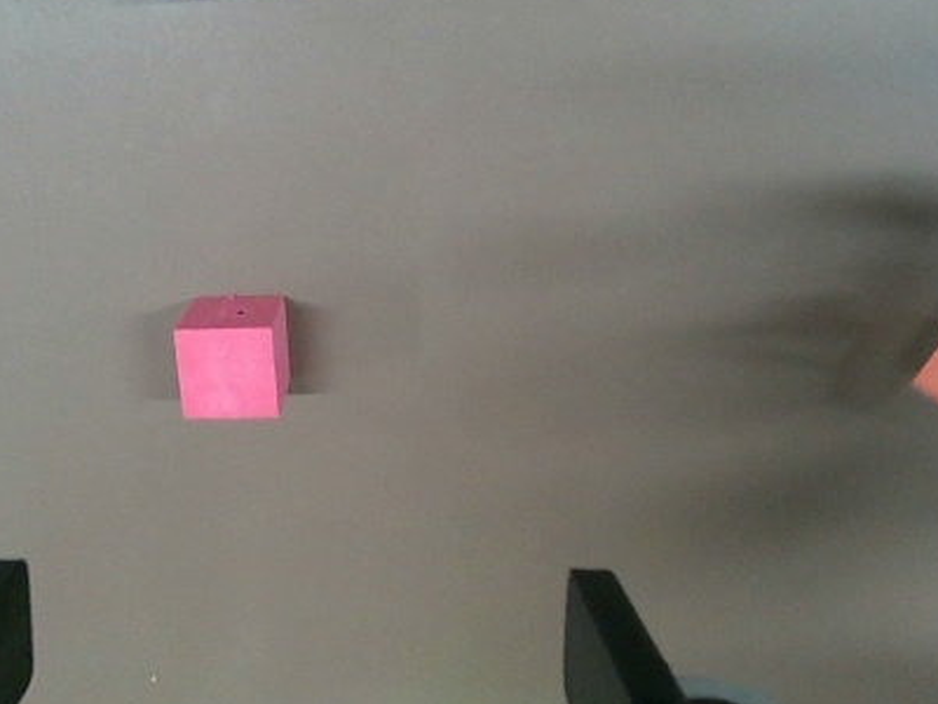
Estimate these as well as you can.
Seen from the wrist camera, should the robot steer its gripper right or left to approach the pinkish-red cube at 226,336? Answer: Left
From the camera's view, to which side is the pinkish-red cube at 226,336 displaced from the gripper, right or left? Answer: Left
